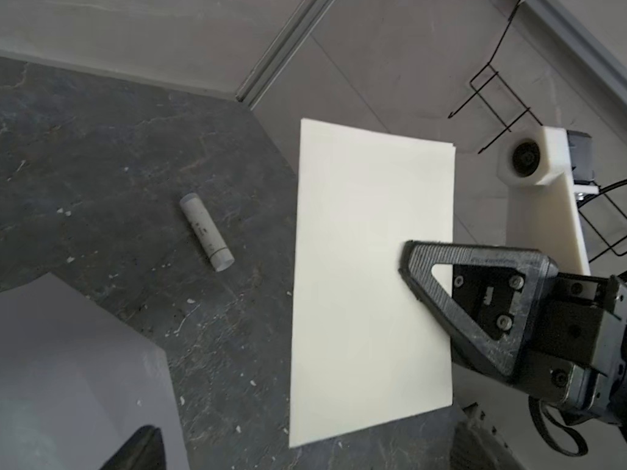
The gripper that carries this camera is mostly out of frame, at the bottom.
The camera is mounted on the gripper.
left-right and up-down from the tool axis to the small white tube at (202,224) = 12.5 cm to the left and 14.4 cm down
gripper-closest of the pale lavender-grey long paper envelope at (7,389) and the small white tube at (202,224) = the pale lavender-grey long paper envelope
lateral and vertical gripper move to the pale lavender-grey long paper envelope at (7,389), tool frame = 20.8 cm to the left and 14.1 cm down
